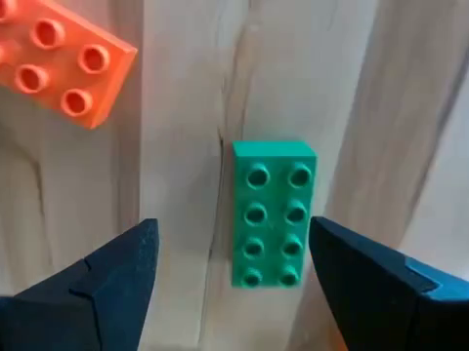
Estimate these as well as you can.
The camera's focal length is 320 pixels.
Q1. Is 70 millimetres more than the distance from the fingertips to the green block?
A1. Yes.

